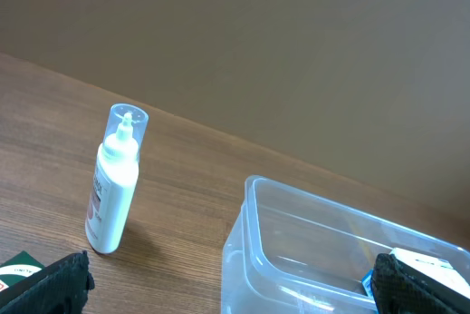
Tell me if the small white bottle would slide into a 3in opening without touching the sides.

Yes

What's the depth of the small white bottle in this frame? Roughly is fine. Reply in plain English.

The camera is separated from the small white bottle by 9in.

